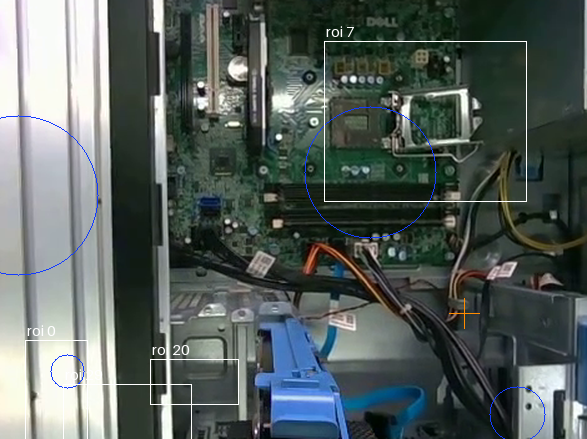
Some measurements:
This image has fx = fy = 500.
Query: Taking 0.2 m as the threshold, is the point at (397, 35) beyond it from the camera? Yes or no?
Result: Yes
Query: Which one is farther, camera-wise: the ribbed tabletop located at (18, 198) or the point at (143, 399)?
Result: I'd go with the ribbed tabletop located at (18, 198).
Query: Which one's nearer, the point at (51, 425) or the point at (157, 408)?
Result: The point at (157, 408) is closer.
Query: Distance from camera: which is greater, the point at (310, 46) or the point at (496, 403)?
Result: Probably the point at (310, 46).
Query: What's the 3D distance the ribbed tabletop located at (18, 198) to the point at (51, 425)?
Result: Best guess: 0.195 m.
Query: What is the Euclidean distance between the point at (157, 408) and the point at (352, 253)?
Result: Around 0.203 m.
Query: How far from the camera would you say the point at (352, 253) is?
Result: About 0.395 m.
